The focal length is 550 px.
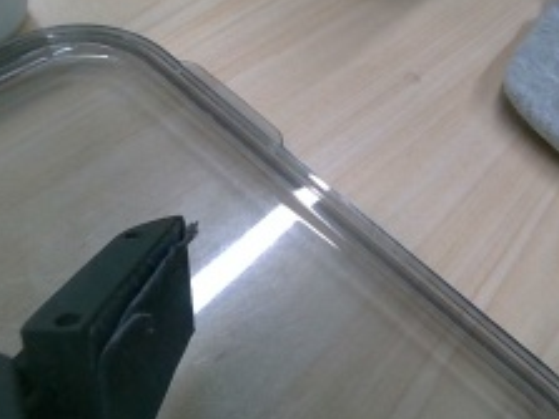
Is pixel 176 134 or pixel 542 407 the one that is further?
pixel 176 134

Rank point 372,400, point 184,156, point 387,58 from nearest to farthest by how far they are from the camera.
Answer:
point 372,400 → point 184,156 → point 387,58

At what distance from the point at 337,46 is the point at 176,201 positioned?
88mm

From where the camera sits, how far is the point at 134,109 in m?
0.167

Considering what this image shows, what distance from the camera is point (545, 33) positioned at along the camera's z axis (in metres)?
0.210

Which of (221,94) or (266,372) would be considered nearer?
(266,372)

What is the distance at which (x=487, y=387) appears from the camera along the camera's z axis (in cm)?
13.6

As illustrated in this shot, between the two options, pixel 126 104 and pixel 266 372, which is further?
pixel 126 104

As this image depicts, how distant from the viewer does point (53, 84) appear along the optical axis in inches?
6.61

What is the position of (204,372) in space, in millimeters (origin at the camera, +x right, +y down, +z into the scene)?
(-17, 38, 129)

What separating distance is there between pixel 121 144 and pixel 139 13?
5.8 cm

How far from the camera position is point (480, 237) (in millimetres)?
162

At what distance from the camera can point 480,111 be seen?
19.2 centimetres

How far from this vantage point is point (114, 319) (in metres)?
0.070

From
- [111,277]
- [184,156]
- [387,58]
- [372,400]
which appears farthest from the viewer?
[387,58]

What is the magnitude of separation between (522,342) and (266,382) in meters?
0.072

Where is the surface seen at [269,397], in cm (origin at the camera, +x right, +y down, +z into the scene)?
(-0.2, 4.4, 12.8)

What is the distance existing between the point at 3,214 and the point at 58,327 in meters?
0.091

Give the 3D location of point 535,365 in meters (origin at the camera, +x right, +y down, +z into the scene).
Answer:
(0.069, 0.042, 0.140)

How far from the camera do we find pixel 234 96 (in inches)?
6.99

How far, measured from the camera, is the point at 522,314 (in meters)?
0.149

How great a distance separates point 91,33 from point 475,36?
0.144m

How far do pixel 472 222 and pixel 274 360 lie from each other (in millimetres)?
76
